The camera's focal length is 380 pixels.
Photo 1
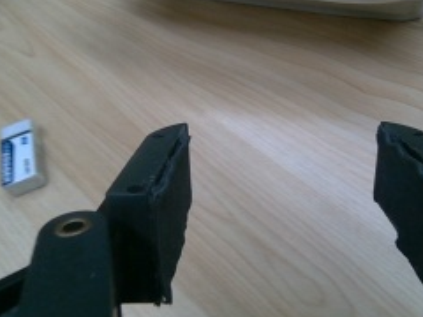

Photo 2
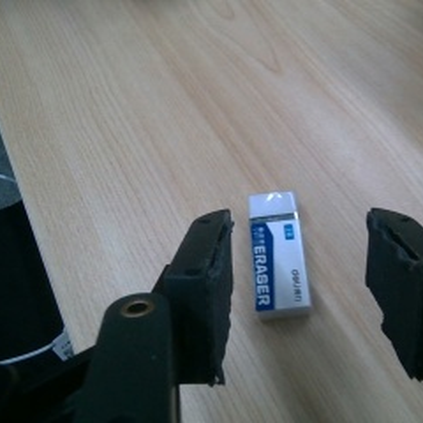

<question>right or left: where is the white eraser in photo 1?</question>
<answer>Left</answer>
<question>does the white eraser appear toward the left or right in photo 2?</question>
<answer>Right</answer>
